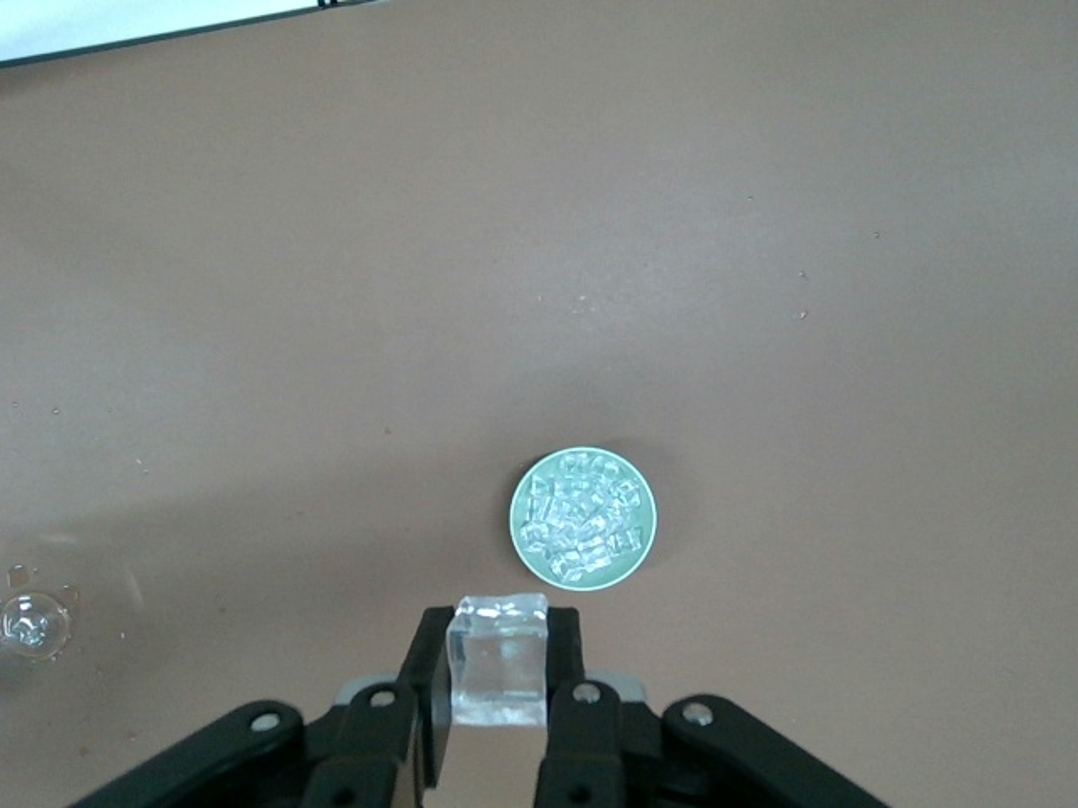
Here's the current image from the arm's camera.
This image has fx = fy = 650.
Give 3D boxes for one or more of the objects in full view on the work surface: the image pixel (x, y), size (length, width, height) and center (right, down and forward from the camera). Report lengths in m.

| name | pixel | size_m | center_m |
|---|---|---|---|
| mint green bowl | [644, 517] | [0.132, 0.129, 0.049] | [0.040, 0.105, 0.619] |

